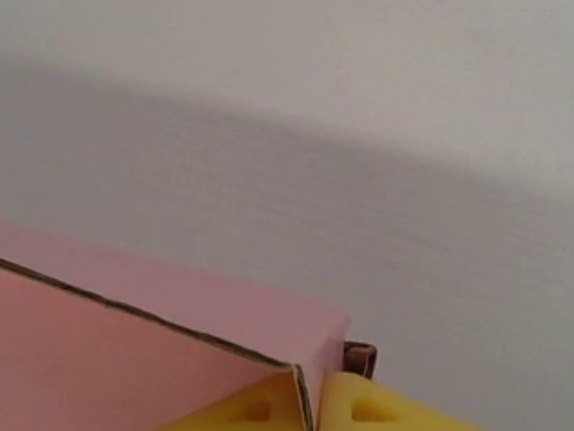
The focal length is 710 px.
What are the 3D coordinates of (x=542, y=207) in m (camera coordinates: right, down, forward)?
(0.076, -0.003, 0.209)

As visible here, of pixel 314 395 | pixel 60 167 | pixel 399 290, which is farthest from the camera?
pixel 60 167

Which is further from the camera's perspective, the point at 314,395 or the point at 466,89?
the point at 466,89

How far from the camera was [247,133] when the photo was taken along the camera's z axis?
0.231 meters

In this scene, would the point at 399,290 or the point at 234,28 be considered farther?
the point at 234,28

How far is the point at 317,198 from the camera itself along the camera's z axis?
0.219 m

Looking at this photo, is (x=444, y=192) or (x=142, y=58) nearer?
(x=444, y=192)

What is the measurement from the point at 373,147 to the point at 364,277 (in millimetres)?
43

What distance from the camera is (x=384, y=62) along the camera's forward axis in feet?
0.774

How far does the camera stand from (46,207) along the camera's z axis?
22.9cm

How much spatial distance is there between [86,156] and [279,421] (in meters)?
0.172

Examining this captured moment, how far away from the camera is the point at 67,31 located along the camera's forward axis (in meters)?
0.257

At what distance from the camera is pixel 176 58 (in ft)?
0.808

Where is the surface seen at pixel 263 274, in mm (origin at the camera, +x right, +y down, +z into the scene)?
(-7, 17, 211)

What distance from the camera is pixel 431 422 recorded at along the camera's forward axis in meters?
0.080

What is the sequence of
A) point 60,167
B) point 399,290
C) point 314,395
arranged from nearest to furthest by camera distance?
point 314,395
point 399,290
point 60,167

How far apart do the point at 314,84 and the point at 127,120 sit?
0.064 m

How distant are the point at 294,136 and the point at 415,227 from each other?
1.93 inches

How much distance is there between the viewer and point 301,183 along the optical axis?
0.221 metres

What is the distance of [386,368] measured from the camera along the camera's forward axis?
0.645 feet

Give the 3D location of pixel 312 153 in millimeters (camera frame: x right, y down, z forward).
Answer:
(8, -20, 225)

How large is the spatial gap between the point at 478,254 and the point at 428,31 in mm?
82
